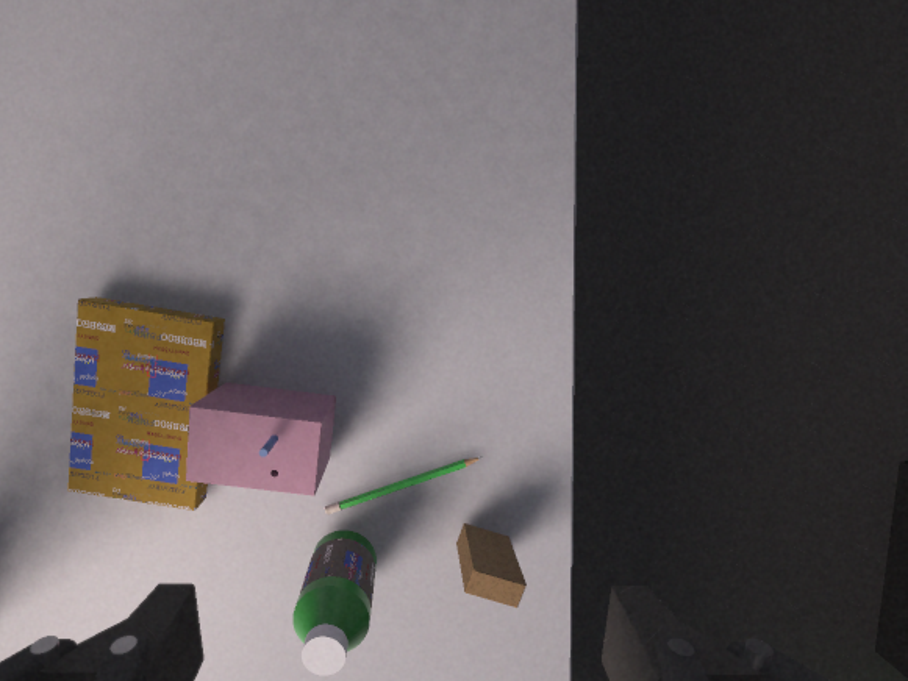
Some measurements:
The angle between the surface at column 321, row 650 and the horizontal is 0°.
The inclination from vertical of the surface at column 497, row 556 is 0°.
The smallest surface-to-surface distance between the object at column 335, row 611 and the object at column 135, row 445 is 10 cm.
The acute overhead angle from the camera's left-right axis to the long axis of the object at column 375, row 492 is 19°.
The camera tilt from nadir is 9°.
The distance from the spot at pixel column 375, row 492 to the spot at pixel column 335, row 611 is 11 cm.
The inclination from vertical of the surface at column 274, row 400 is 0°.
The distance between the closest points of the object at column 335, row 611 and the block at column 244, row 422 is 7 cm.
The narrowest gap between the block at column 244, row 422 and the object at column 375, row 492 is 4 cm.
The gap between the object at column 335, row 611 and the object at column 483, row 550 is 7 cm.
